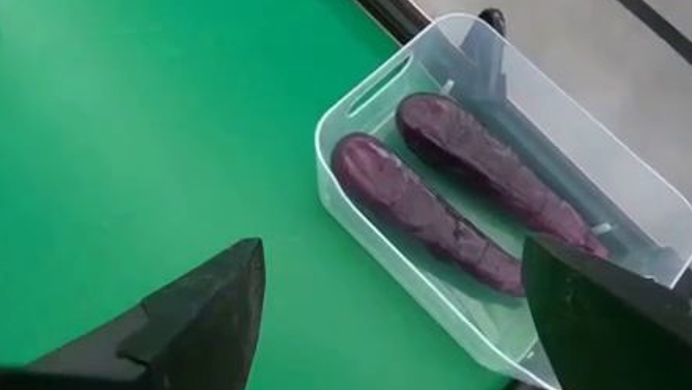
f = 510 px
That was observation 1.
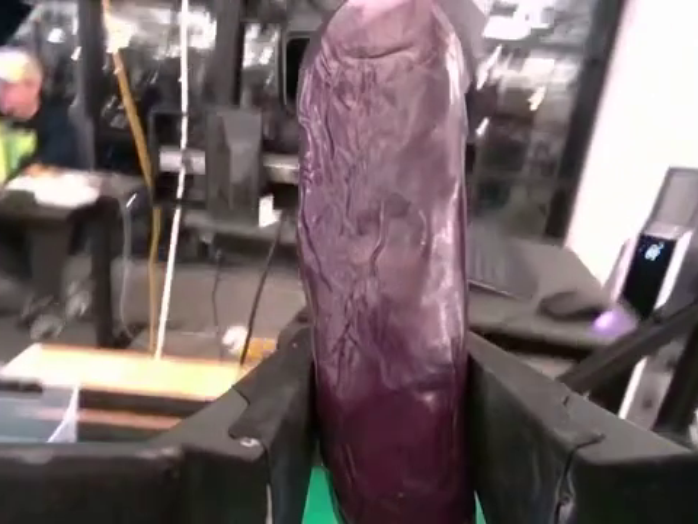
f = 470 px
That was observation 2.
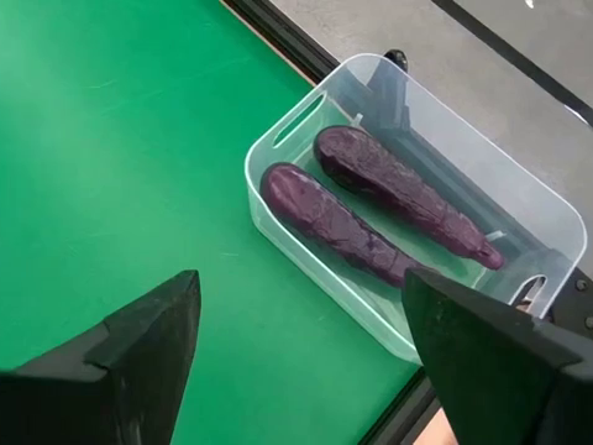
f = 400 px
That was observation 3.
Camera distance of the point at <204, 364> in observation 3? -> ~280mm.
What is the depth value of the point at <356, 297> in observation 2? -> ~83mm.
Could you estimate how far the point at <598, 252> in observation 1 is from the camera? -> ~328mm.
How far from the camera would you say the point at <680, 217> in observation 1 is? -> ~294mm.
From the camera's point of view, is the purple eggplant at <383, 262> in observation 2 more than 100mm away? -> No.
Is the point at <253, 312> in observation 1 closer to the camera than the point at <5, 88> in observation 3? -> Yes.
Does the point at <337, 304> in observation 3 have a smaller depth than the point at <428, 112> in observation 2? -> No.
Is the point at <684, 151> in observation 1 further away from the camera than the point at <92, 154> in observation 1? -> Yes.
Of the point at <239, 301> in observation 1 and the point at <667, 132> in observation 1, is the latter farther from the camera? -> Yes.
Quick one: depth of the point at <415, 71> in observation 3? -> ~1441mm.
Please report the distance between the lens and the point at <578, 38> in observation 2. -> ~3071mm.
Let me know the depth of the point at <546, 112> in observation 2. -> ~3216mm.
